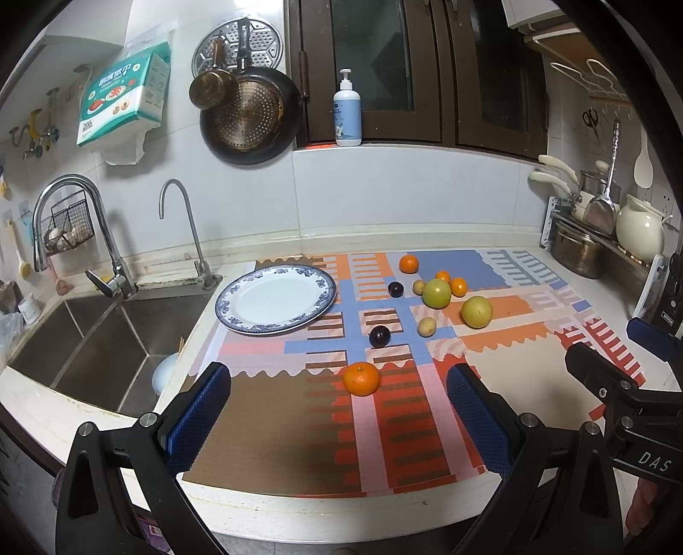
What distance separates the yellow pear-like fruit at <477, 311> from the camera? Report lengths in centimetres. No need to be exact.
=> Maybe 35 centimetres.
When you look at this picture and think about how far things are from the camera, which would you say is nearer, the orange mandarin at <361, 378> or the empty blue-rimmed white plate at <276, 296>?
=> That would be the orange mandarin.
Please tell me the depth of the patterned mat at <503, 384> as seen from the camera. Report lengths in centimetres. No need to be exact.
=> It's roughly 27 centimetres from the lens.
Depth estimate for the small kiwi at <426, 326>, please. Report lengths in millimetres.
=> The small kiwi at <426, 326> sits about 352 millimetres away.
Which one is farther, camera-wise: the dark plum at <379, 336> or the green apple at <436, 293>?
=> Looks like the green apple.
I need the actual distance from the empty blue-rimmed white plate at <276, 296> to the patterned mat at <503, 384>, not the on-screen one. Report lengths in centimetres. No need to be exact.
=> It comes to 39 centimetres.
